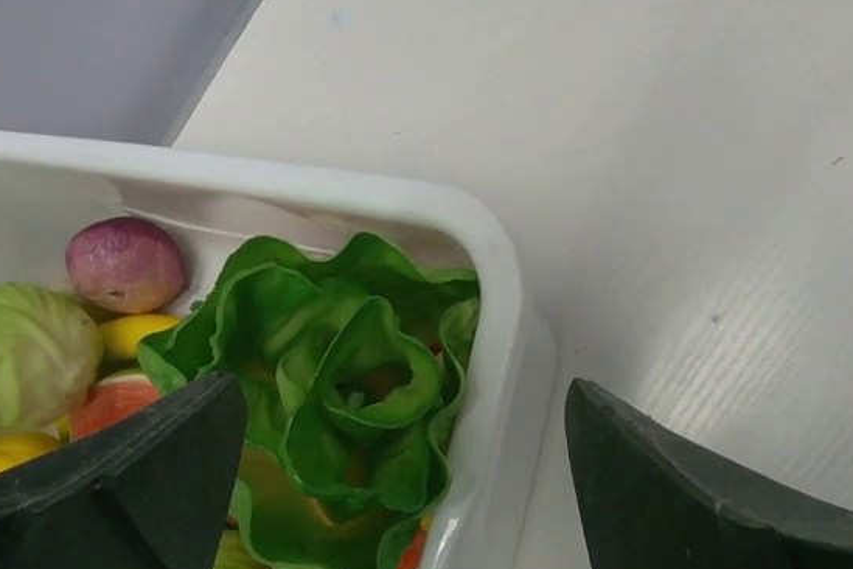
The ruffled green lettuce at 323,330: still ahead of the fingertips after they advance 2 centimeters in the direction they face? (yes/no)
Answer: yes
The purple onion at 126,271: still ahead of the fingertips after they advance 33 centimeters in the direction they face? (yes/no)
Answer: no
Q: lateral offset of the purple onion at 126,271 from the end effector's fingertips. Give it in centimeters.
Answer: Just about 19.4 centimeters left.
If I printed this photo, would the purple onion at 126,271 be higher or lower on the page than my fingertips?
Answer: The purple onion at 126,271 is higher in the photo.
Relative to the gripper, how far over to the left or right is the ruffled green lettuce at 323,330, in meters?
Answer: 0.028 meters left, approximately.
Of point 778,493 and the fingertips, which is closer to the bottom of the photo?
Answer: Point 778,493 is closer to the bottom edge than the fingertips.
